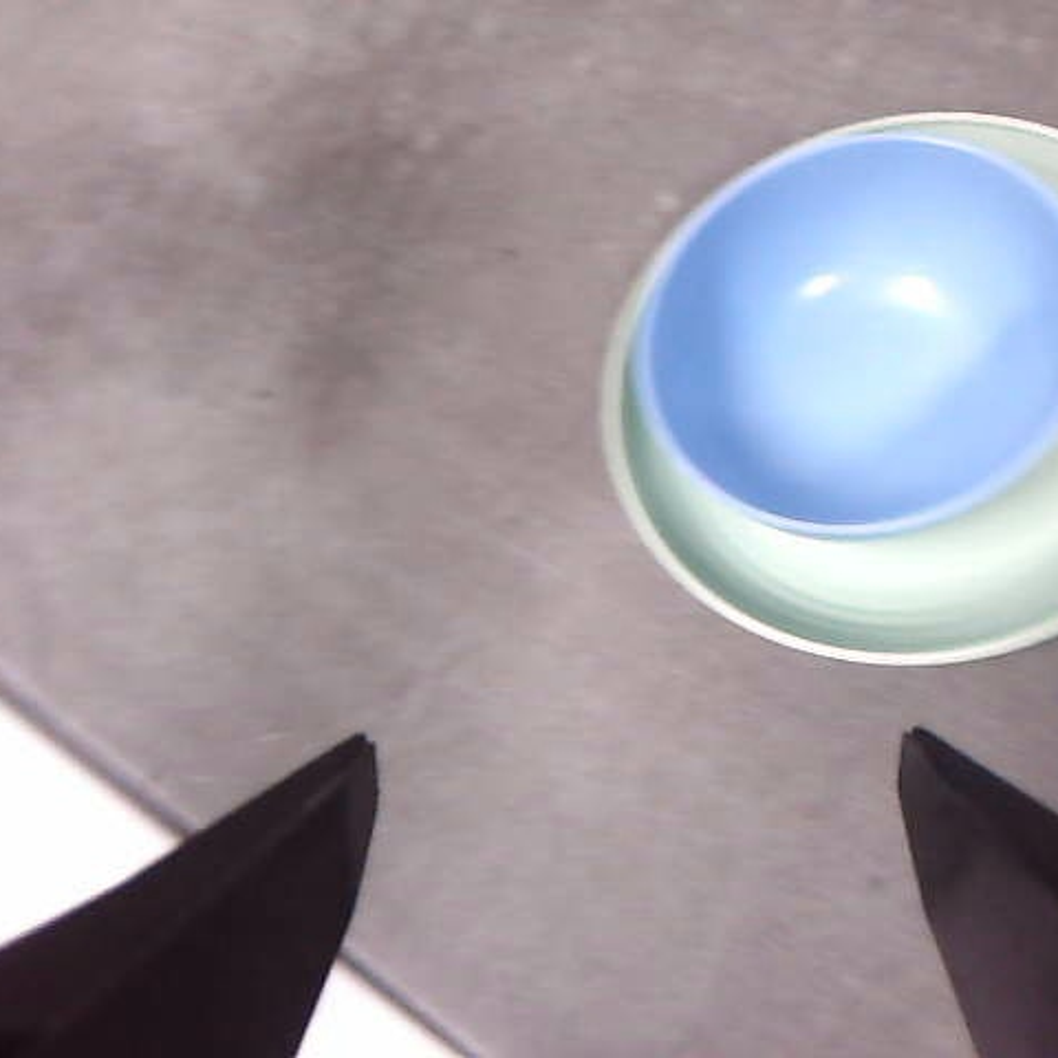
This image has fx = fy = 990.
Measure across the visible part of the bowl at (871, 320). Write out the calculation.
Physical size ≈ 13.0 cm
Edges: (869, 137), (869, 534)
Size in the image = 534 - 137 = 397 px
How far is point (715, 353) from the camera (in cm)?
35.2
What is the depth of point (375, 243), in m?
0.438
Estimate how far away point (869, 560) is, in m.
0.335
